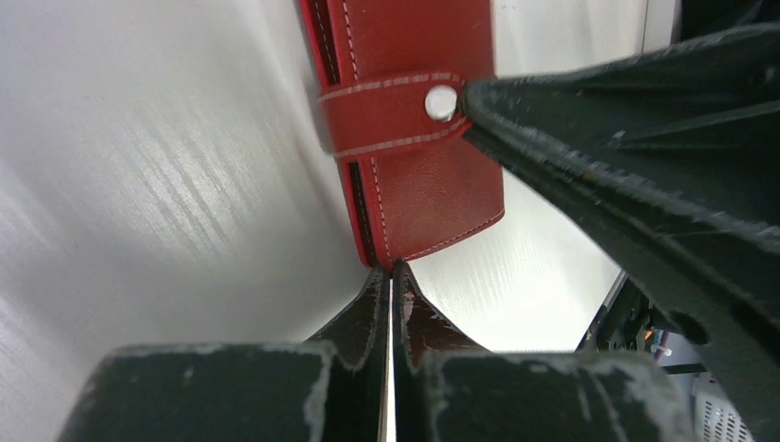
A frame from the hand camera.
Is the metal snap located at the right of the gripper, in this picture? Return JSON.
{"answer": true}
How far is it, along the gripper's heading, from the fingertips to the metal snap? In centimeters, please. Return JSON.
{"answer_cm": 1.2}
